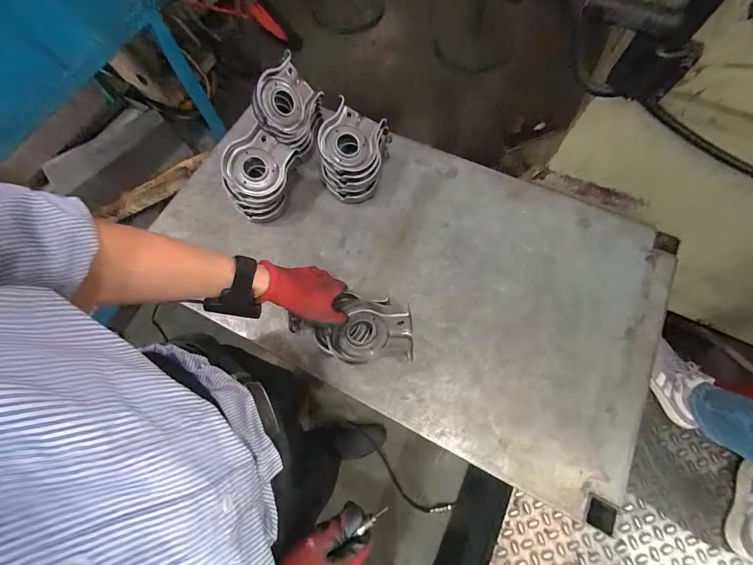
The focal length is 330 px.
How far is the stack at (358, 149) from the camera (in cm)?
61.3
